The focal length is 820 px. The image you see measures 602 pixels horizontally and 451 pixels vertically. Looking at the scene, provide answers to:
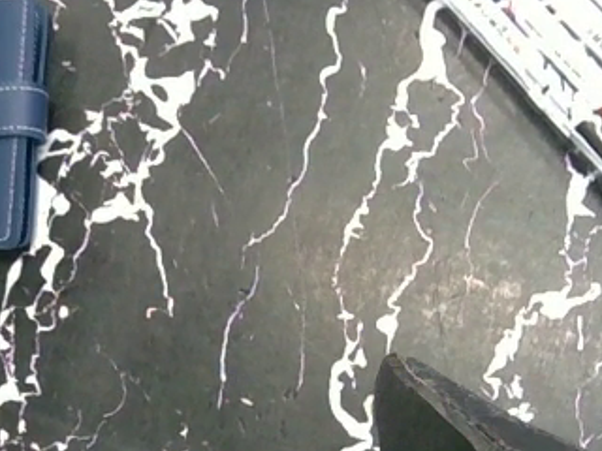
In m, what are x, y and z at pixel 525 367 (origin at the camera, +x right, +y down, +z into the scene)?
(0.075, 0.049, 0.288)

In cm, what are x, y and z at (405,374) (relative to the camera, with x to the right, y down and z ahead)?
(1.6, 2.4, 13.4)

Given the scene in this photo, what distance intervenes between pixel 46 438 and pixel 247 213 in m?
0.116

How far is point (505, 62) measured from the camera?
29.7cm

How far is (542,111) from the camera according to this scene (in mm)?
306

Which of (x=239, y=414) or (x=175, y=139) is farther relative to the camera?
(x=175, y=139)

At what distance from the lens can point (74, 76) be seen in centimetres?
32.9

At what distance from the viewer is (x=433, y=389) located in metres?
0.122

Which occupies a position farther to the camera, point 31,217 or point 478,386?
point 31,217

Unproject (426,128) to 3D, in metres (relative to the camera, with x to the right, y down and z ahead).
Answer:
(0.044, -0.035, 0.310)

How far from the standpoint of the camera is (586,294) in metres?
0.292

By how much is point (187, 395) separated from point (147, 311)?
36mm

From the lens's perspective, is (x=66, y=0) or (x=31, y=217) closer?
(x=31, y=217)

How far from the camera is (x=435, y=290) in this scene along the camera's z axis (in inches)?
11.69

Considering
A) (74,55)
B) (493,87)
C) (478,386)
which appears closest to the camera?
(478,386)

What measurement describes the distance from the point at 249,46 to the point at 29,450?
0.586 ft

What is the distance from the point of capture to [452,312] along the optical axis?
0.295 meters

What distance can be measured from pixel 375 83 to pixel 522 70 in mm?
51

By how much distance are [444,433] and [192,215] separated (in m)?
0.211

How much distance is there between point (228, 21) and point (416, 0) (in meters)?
0.072

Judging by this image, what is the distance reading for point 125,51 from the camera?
0.329m

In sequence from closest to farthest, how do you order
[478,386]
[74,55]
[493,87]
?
[478,386] → [493,87] → [74,55]

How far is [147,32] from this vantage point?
0.330 metres
